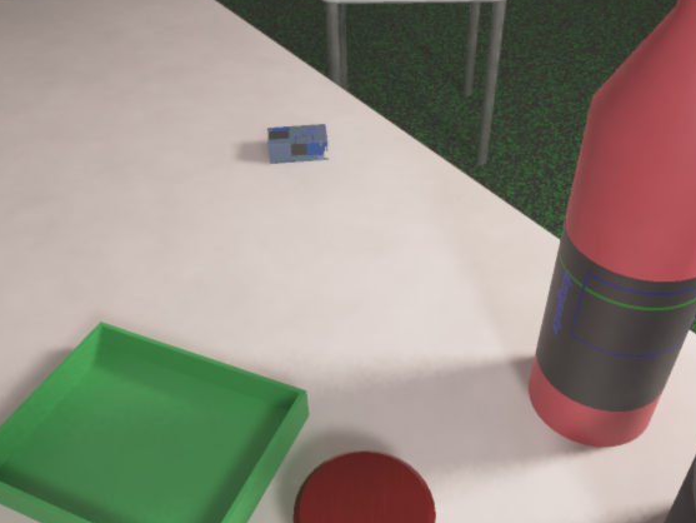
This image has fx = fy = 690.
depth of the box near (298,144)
74.4 cm
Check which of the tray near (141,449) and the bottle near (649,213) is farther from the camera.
the tray
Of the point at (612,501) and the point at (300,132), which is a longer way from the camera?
the point at (300,132)
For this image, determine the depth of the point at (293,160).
75.7 cm
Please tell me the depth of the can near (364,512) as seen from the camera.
40.7 cm
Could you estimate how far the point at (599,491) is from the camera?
45.1 cm
